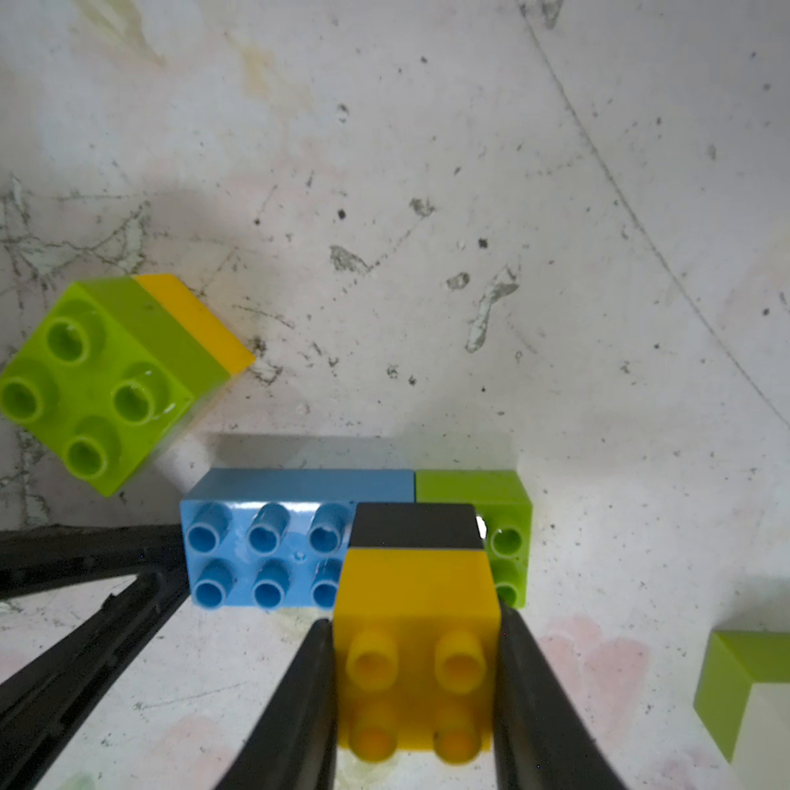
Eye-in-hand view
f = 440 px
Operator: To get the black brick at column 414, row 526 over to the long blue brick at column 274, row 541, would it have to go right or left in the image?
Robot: left
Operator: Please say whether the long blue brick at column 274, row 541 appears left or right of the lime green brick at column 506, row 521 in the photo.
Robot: left
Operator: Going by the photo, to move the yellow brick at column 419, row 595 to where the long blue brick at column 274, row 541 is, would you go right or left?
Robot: left
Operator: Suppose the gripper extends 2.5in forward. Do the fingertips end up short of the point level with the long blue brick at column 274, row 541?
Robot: no
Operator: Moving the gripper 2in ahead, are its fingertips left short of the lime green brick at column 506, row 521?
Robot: no
